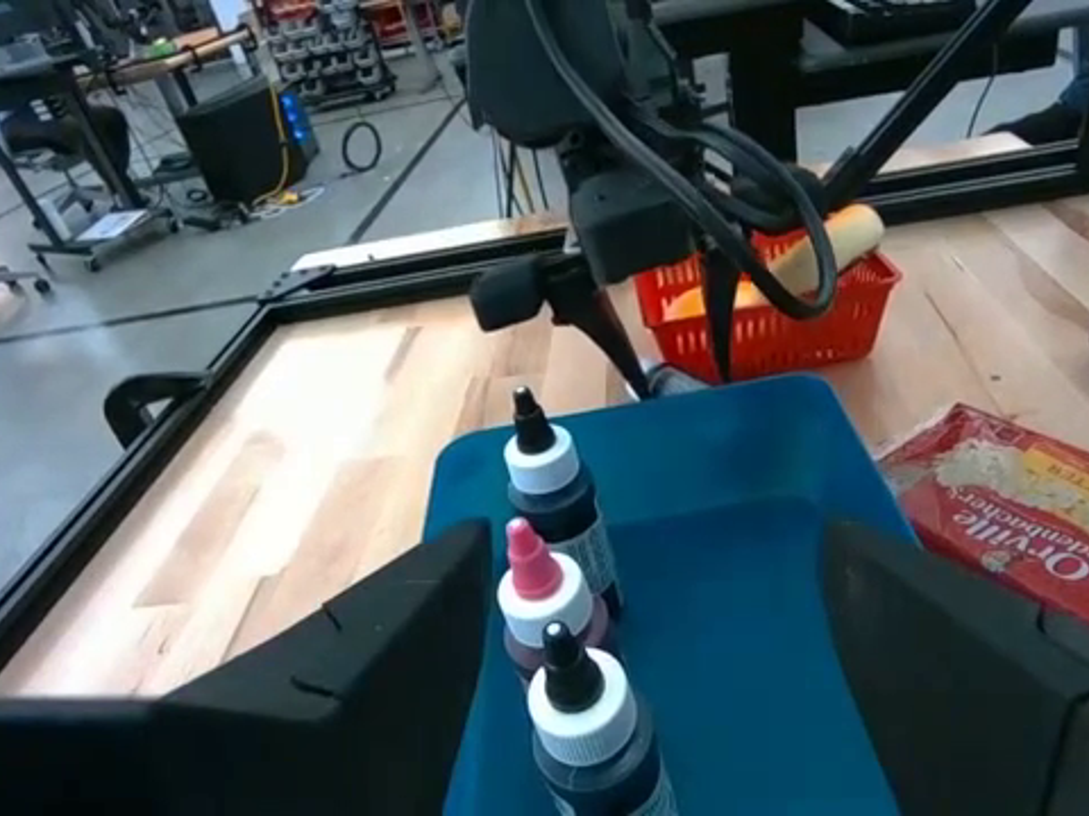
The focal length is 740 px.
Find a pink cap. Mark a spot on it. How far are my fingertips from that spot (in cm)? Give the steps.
Where the fingertips would meet: at (662, 543), depth: about 11.0 cm
Pink cap: at (529, 556), depth: about 21.5 cm
Ahead = object depth - fingertip depth = 21.5 - 11.0 = 10.5 cm
Right of the fingertips: about -2.9 cm
Down from the fingertips: about 2.2 cm
Total distance = sqrt(ahead^2 + right^2 + down^2) = sqrt(10.5^2 + (-2.9)^2 + 2.2^2) = 11.1 cm
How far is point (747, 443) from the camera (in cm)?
36.0
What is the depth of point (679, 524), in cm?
37.1
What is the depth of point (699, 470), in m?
0.37
